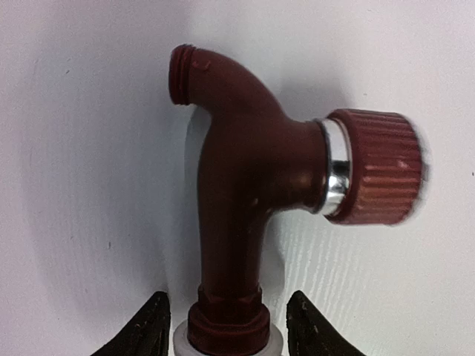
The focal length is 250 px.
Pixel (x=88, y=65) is 0.0 cm above the table.
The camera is 9.1 cm above the table.
